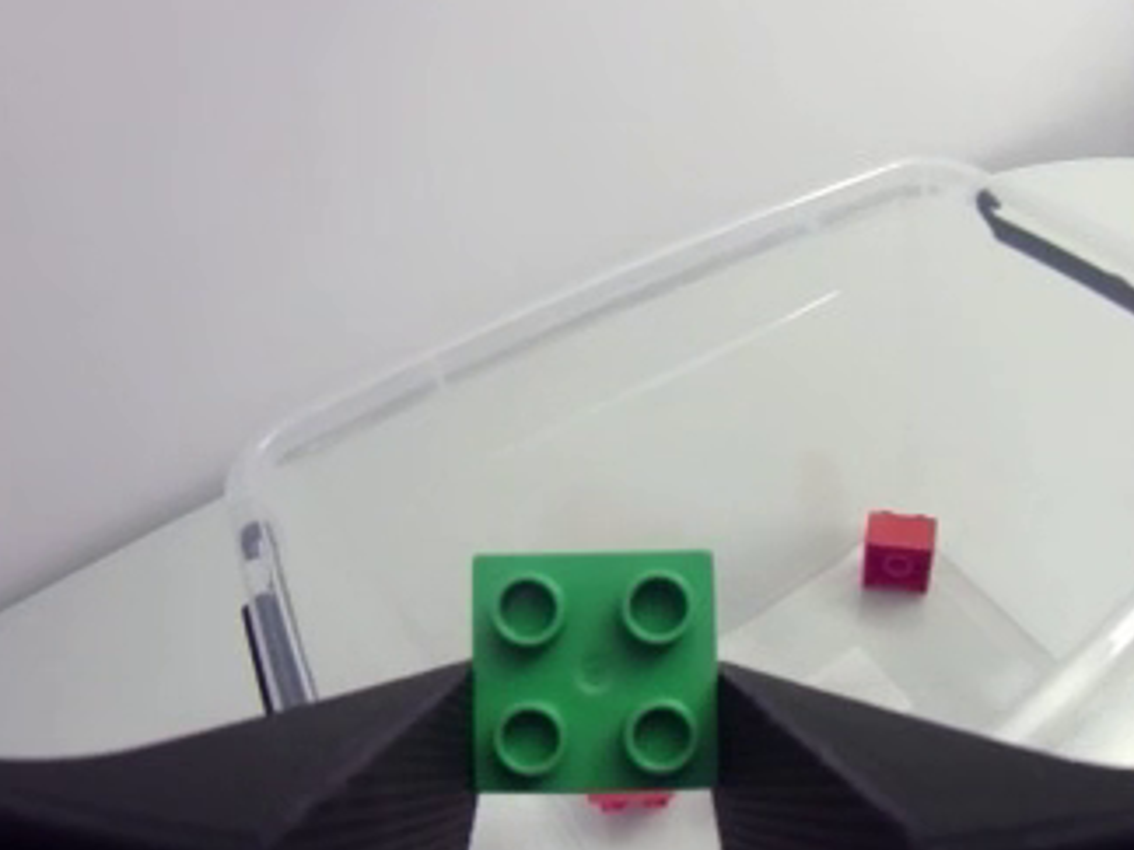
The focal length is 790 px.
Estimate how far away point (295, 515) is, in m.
0.22
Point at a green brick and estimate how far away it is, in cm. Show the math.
Pixel: (596, 669)
Opposite edges: (474, 671), (715, 671)
Size in pixels = 715 - 474 = 241 px
Actual size ≈ 3.1 cm
Depth = focal length * actual size / size in pixels = 790 * 3.1 / 241 = 10.2 cm
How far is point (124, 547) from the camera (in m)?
0.49
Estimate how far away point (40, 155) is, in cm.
33.0
